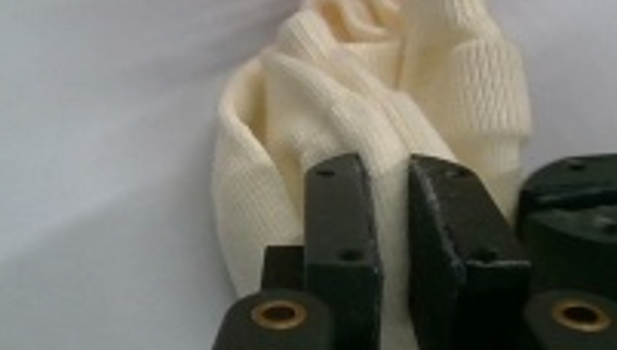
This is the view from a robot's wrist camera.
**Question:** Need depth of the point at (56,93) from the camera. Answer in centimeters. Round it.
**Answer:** About 13 cm

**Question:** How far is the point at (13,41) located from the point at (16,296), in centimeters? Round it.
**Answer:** About 5 cm

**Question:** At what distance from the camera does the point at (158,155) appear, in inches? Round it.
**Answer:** About 5 in

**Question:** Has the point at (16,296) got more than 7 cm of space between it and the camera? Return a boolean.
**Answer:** True

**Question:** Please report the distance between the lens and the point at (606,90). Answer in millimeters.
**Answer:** About 232 mm

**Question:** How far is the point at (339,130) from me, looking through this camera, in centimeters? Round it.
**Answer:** About 11 cm

